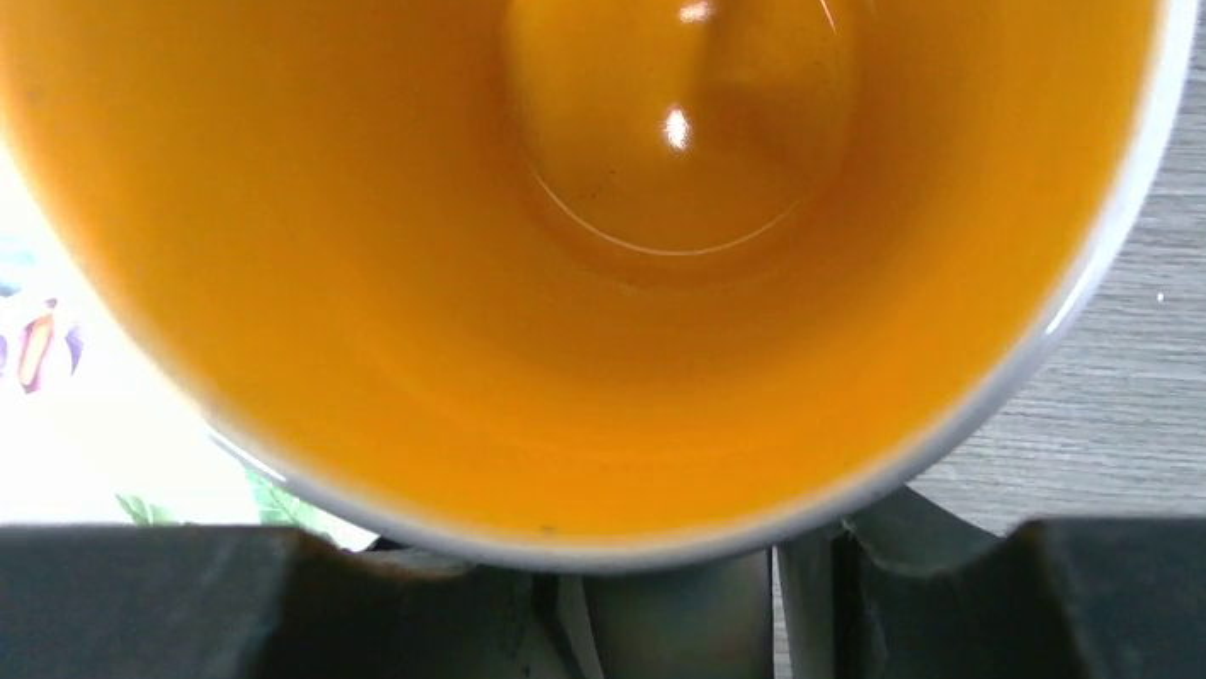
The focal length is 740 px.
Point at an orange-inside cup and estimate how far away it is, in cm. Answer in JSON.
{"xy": [584, 203], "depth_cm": 15.3}
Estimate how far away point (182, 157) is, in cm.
6.6
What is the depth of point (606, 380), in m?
0.087
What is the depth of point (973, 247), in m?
0.065
